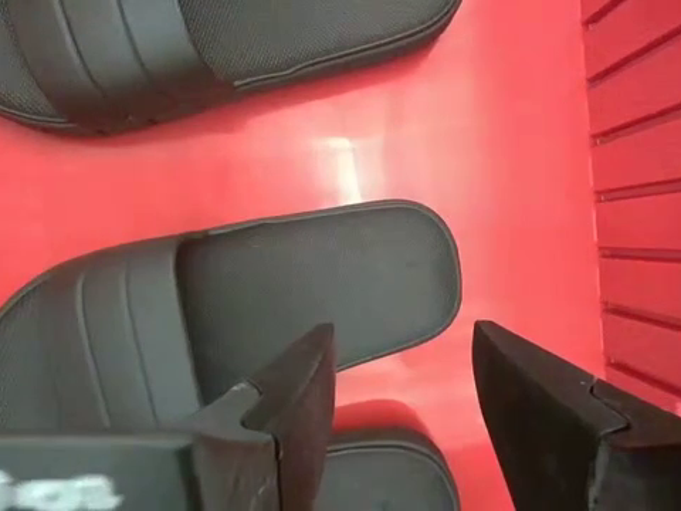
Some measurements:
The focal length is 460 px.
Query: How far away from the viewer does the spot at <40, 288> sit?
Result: 23 centimetres.
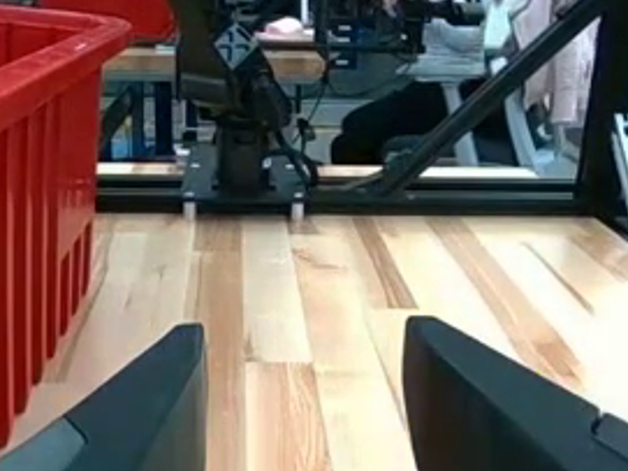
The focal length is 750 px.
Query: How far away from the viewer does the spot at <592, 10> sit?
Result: 74 centimetres.
